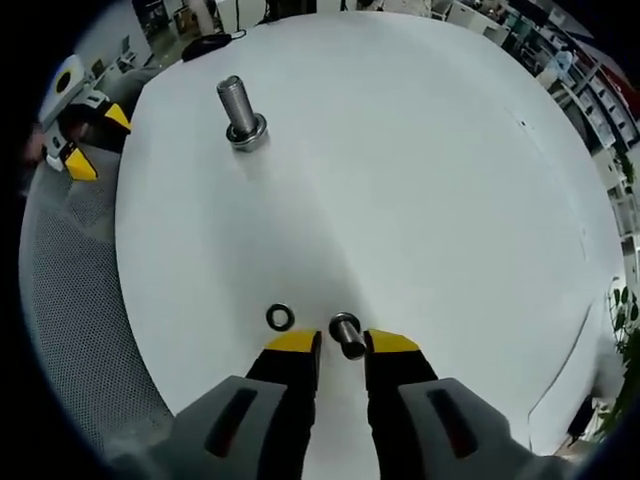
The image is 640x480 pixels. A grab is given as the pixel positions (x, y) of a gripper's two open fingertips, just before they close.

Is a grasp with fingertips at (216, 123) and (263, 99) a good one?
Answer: Yes

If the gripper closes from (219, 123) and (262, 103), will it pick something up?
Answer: Yes

